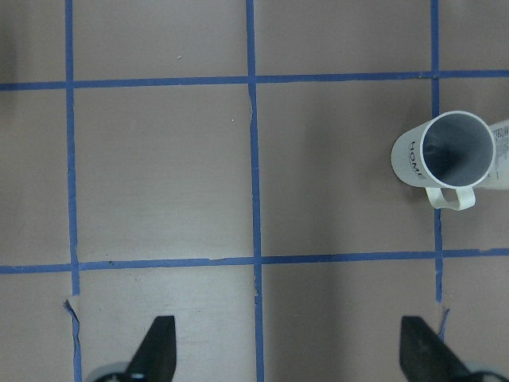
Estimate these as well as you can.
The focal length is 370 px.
* **the cup at [443, 152] depth along approach from fingertips (cm):** 33
* **Hand cam up/down from the gripper axis for the cup at [443, 152]:** up
* **L/R of the cup at [443, 152] w.r.t. gripper:** right
